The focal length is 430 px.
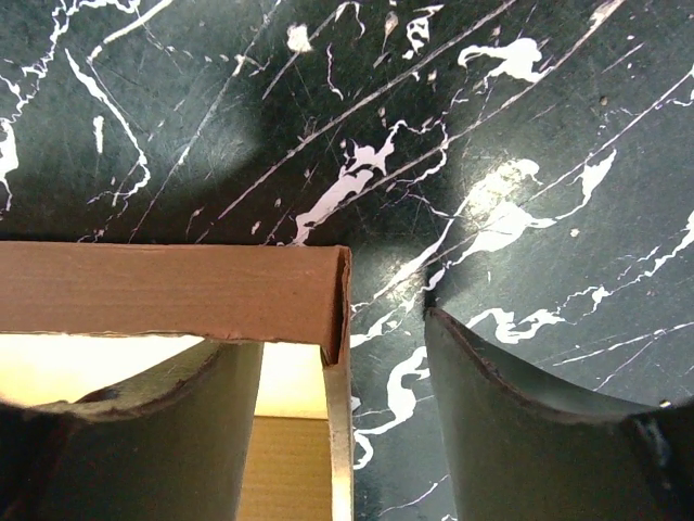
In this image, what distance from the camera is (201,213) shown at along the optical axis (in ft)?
0.44

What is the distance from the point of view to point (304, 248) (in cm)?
13.8

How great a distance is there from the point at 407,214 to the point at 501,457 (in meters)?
0.08

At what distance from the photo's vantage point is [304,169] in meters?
0.13

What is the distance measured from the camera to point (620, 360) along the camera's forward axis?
0.530 ft

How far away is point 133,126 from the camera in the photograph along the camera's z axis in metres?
0.12

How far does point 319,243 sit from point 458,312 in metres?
0.06

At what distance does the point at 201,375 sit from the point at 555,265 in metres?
0.11

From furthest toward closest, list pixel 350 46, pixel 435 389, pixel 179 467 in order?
1. pixel 435 389
2. pixel 350 46
3. pixel 179 467

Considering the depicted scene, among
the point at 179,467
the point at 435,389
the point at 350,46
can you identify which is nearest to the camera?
the point at 179,467

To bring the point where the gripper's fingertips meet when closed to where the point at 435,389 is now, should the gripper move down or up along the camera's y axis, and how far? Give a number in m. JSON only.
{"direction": "down", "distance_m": 0.019}

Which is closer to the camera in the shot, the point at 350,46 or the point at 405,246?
the point at 350,46

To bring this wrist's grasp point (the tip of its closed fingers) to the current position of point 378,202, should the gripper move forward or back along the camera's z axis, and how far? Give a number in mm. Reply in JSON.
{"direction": "back", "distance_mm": 19}

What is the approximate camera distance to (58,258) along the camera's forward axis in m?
0.13

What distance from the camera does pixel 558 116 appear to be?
0.375 feet

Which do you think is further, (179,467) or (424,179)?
(424,179)

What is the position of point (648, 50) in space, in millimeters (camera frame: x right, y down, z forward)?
(74, -53, 105)

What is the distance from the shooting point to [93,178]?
5.13 inches

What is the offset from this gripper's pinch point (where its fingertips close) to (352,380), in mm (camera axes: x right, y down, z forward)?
(2, 28, 24)

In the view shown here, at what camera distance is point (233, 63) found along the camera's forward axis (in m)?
0.11

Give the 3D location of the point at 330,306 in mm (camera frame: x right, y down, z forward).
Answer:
(-5, 11, 111)

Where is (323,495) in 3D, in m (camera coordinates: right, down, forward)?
(-0.011, 0.095, 0.174)

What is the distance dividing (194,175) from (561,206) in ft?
0.37

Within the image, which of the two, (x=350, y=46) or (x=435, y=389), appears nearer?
(x=350, y=46)

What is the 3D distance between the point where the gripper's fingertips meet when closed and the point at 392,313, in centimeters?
1.7

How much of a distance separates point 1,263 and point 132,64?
0.08 metres

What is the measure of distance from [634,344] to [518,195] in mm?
81
